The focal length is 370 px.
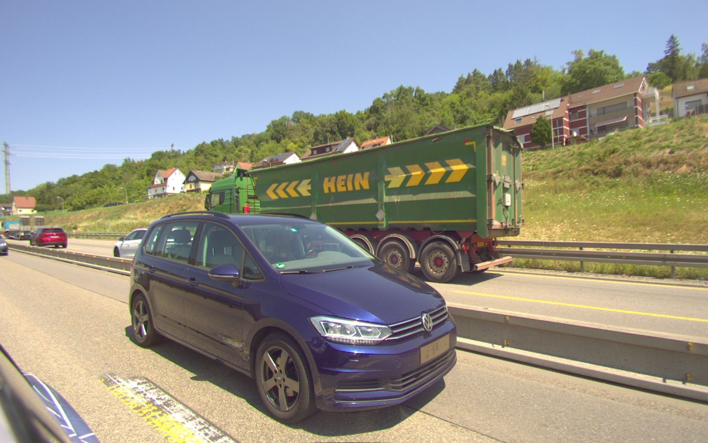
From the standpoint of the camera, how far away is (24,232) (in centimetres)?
4902

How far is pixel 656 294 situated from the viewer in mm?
7459

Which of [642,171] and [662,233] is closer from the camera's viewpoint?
[662,233]

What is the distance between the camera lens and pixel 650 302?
6.65 metres

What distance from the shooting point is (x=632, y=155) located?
3018cm

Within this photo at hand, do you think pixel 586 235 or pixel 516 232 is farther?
pixel 586 235

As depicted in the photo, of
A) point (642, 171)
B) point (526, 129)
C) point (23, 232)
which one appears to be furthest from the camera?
point (23, 232)

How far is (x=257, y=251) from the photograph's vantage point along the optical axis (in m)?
5.11

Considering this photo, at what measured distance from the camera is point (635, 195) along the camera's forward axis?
25462 mm

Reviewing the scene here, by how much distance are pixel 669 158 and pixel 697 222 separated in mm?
12848

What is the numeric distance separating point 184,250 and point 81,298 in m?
5.06

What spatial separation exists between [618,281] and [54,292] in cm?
1365

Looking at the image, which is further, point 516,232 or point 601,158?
point 601,158

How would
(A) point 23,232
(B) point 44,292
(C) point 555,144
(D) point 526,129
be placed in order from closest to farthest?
(D) point 526,129 < (B) point 44,292 < (C) point 555,144 < (A) point 23,232

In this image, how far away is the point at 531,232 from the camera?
840cm

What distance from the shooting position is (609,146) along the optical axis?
34454 mm

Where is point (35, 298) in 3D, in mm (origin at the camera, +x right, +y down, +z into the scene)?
(-6755, 1641, 7931)

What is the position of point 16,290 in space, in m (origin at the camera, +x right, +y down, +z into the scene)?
(-8.24, 1.68, 9.12)

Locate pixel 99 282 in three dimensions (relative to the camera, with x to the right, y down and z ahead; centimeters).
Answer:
(-686, 168, 1014)

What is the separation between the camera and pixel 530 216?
797 centimetres

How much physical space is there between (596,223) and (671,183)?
9.51 metres

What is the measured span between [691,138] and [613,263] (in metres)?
25.9

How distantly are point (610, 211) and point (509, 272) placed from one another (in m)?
17.0
